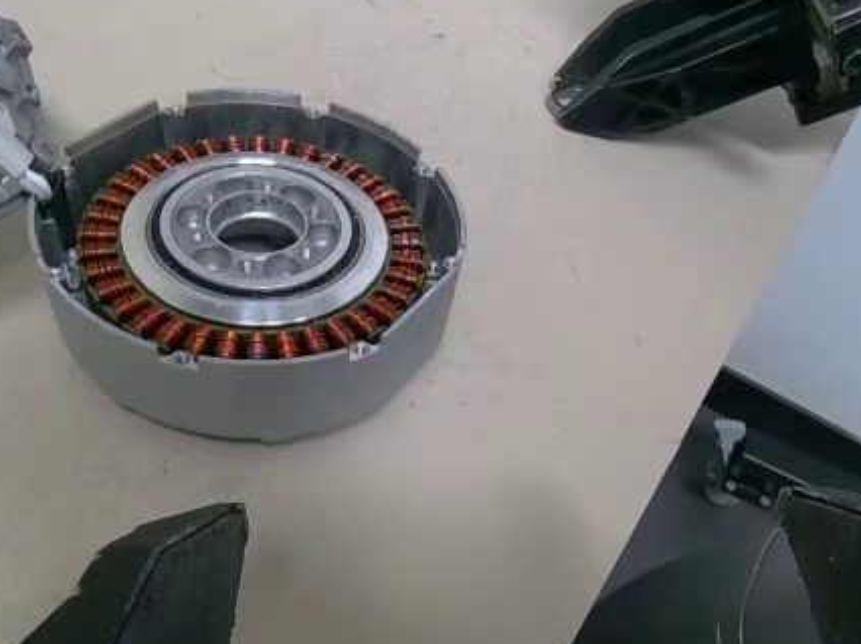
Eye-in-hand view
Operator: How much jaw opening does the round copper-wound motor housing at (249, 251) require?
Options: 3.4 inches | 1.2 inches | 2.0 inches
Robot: 3.4 inches
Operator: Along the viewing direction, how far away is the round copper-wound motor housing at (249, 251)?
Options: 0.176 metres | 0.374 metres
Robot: 0.176 metres
